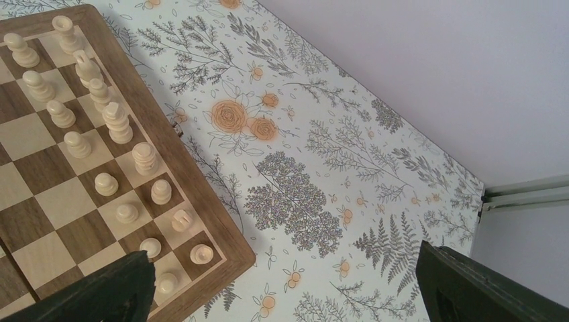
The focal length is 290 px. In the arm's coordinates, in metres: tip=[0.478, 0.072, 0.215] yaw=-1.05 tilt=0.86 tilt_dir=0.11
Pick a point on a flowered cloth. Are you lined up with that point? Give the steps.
Flowered cloth: at (322, 154)
Going straight down, the gripper lands at: (211, 263)
Offset right in the picture ≈ 0.125 m
Offset up in the picture ≈ 0.124 m
Picture right, in the arm's axes = (cos(yaw), sin(yaw)) = (cos(-1.05), sin(-1.05)) = (0.498, -0.867)
Picture up, in the arm's axes = (-sin(yaw), cos(yaw)) = (0.867, 0.498)
Move = offset right × picture right + offset up × picture up = 0.125 × (0.498, -0.867) + 0.124 × (0.867, 0.498) = (0.170, -0.047) m
Target = tip + move = (0.478, 0.072) + (0.170, -0.047) = (0.648, 0.025) m
Distance to move = √(0.170² + (-0.047)²) = 0.176 m
Lined up (within 0.02 m)? 0.176 ≥ 0.02, so no
